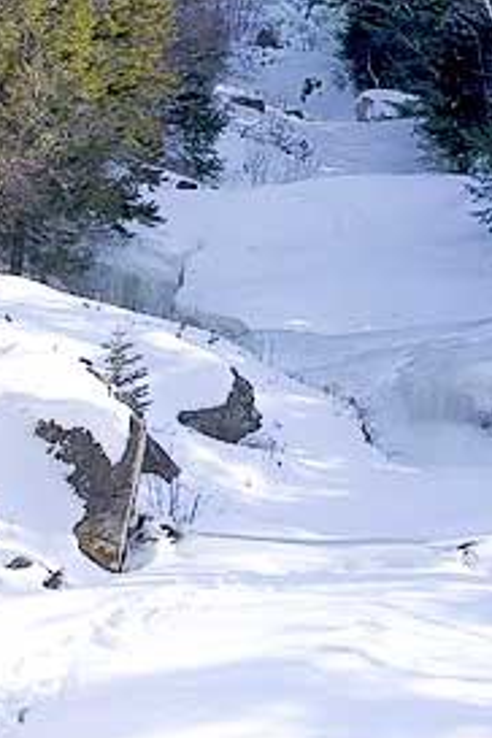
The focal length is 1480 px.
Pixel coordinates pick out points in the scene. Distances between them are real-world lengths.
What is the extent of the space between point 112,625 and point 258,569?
218 centimetres

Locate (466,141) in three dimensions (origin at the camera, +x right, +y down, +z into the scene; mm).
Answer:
(4685, -4818, 30965)

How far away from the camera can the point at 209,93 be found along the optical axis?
35.4 metres

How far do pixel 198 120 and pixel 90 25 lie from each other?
10462 mm

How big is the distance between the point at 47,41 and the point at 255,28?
28256 mm

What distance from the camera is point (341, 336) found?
77.2 feet

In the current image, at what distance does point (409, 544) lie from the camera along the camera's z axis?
13699mm

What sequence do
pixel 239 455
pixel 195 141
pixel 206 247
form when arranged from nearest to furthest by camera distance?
pixel 239 455 → pixel 206 247 → pixel 195 141

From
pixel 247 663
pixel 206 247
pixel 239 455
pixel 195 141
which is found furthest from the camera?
pixel 195 141

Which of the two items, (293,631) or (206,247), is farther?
(206,247)

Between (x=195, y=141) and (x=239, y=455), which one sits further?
(x=195, y=141)

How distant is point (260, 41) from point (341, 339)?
91.5 feet

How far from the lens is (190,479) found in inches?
572

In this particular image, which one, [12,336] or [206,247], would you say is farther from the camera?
[206,247]

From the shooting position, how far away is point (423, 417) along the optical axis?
19.4 meters

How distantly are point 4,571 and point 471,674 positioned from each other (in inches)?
142

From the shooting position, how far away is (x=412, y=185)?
100 feet

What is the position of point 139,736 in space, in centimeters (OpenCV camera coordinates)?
(-58, 200, 833)

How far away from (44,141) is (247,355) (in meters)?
4.95

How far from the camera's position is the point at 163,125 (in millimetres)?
30434

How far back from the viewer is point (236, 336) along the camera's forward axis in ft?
77.1

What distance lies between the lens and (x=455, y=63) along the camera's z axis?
30716 millimetres

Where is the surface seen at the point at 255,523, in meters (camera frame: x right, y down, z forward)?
(0.09, 1.44, 14.07)
